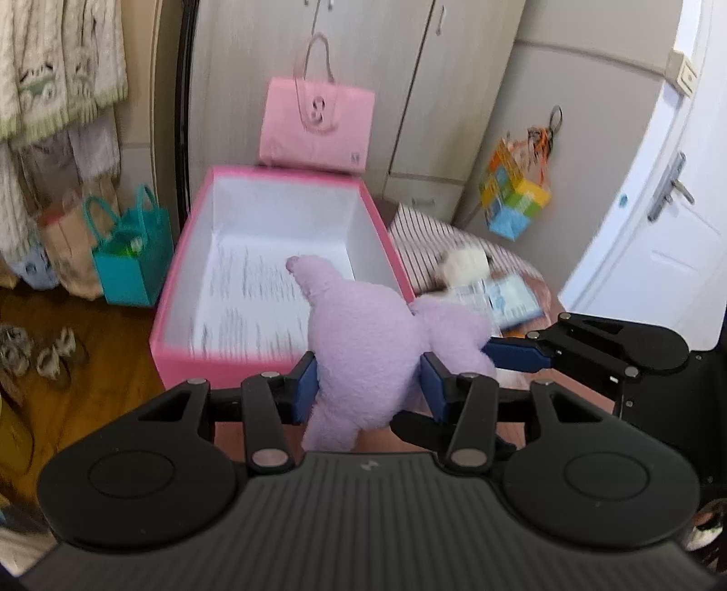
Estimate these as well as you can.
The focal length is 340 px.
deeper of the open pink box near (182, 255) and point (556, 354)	open pink box near (182, 255)
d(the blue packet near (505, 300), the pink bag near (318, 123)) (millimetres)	741
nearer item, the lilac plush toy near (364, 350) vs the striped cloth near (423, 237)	lilac plush toy
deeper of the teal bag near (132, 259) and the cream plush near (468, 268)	teal bag
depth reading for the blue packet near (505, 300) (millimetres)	421
